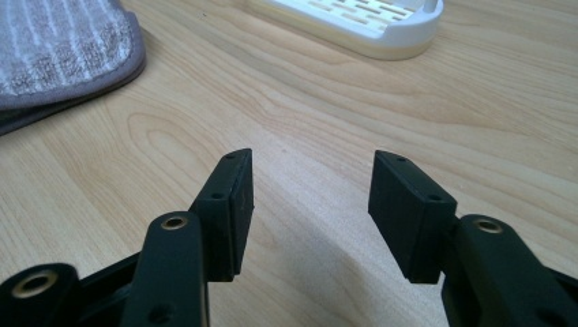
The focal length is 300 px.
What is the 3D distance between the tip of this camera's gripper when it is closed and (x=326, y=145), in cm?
5.4

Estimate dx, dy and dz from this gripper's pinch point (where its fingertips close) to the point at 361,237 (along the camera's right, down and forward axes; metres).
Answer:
(0.023, 0.026, 0.018)

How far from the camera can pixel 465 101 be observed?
177 millimetres

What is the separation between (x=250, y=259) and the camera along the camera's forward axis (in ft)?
0.415

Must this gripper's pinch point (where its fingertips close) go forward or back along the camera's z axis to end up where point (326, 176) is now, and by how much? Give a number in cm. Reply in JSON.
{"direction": "forward", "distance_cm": 3.8}

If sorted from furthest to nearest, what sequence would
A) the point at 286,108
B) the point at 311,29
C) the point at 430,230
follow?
the point at 311,29 → the point at 286,108 → the point at 430,230

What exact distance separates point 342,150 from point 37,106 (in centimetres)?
18.8

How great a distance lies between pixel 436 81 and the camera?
190 mm

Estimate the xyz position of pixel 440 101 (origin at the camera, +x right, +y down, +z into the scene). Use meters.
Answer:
(0.092, -0.037, 0.178)

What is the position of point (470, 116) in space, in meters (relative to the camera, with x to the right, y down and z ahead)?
(0.105, -0.027, 0.170)

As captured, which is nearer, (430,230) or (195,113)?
(430,230)

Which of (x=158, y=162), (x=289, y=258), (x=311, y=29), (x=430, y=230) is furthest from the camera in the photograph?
(x=311, y=29)

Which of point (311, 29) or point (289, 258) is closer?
point (289, 258)

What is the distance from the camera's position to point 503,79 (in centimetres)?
18.8

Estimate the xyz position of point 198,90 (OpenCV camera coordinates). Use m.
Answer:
(-0.059, -0.048, 0.195)

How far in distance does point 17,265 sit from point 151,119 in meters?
0.095

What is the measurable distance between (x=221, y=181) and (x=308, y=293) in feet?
0.214

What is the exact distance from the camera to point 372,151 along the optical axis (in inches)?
6.22

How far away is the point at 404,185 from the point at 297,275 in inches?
2.52

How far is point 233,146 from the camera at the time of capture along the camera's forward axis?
165 millimetres

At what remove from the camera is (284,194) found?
0.145 m

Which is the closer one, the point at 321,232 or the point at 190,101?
the point at 321,232

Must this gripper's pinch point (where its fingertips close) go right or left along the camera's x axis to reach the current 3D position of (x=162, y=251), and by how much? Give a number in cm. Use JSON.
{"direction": "left", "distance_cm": 3.4}

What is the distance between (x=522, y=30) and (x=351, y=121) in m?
0.165

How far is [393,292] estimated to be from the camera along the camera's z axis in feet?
0.381

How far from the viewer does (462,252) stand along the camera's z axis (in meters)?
0.063

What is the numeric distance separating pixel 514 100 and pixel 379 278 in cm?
14.2
